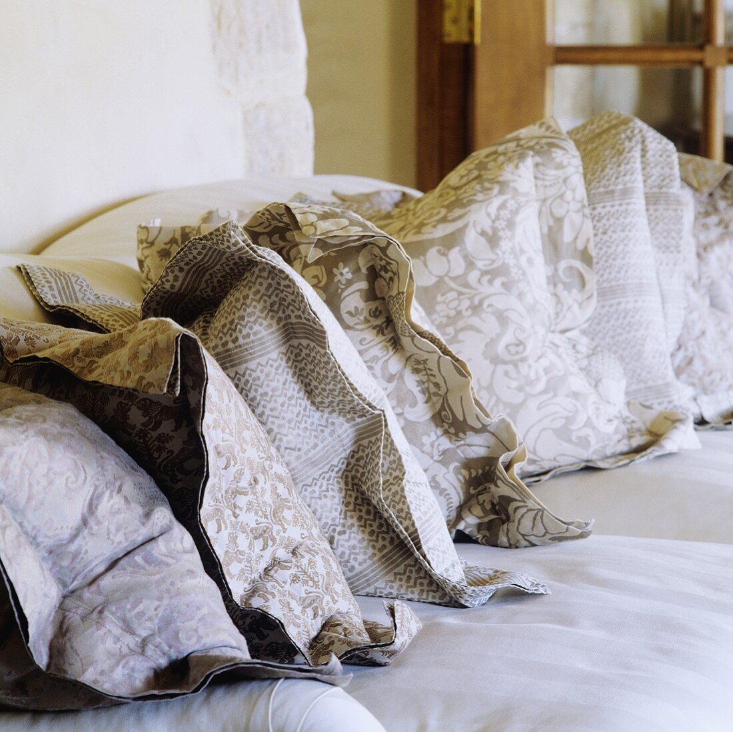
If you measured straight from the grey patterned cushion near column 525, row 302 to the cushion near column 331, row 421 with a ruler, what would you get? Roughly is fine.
Somewhere around 0.5 m.
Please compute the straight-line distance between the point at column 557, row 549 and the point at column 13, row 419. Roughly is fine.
Somewhere around 0.7 m.
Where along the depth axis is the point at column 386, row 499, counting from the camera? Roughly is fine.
About 1.5 m from the camera.
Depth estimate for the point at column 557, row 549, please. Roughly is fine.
Approximately 1.7 m.
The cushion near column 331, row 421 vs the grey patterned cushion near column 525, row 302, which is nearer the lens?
Closer: the cushion
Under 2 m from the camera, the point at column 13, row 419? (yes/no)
Yes.
